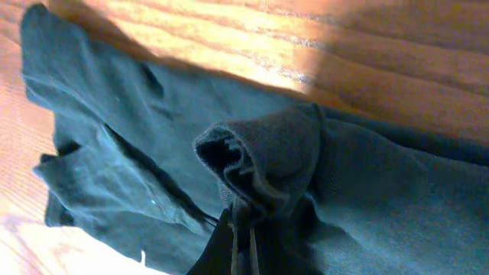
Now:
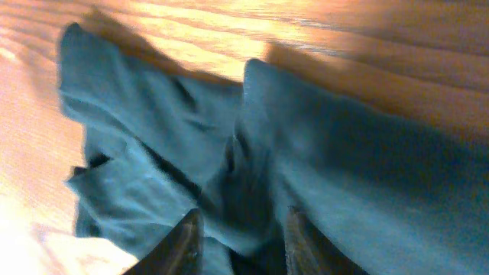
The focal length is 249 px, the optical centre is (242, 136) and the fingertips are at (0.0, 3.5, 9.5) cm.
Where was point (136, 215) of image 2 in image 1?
[107, 202]
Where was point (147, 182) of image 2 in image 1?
[117, 169]
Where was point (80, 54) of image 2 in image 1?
[44, 37]
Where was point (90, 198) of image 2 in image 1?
[60, 186]
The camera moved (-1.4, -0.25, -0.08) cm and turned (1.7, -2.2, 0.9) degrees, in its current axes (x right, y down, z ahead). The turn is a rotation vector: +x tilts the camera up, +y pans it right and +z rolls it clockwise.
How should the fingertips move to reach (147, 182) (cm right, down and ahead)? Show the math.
Match in image 1: (117, 169)
Lens distortion: small
With the camera's turn undone = (117, 169) rotated by (-1.7, 2.2, -0.9) degrees = (129, 178)
Disparity in x = 129 − 147 = -18 px
Pixels from centre = 129 − 242 = -113 px
Depth = (focal length × move right − pixels from centre × move ahead) ÷ disparity = (249 × (-1.4) − (-113) × (-0.08)) ÷ (-18) = (-348.6 − 9.04) ÷ (-18) = -357.64 ÷ (-18) = 19.9 cm
Right of the camera = (x − centre x) × depth ÷ focal length = (147 − 242) × 19.9 ÷ 249 = -7.6 cm
Down from the camera = (y − centre y) × depth ÷ focal length = (182 − 136) × 19.9 ÷ 249 = 3.7 cm
Offset = (right, down, depth) − fingertips = (-7.6, 3.7, 19.9) − (0.0, 3.5, 9.5) = (-7.6, 0.2, 10.4) cm
Is that point where the fingertips would close? no
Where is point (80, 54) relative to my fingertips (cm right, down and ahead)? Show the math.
Match in image 1: (44, 37)
Lens distortion: small, but the point shifts too little to triangulate reliably
Estimated depth ≈ 17.7 cm
Right of the camera ≈ -11.7 cm
Down from the camera ≈ -5.9 cm
Offset = (right, down, depth) − fingertips = (-11.7, -5.9, 17.7) − (0.0, 3.5, 9.5) = (-11.7, -9.4, 8.2) cm
Is that point where the fingertips would close? no
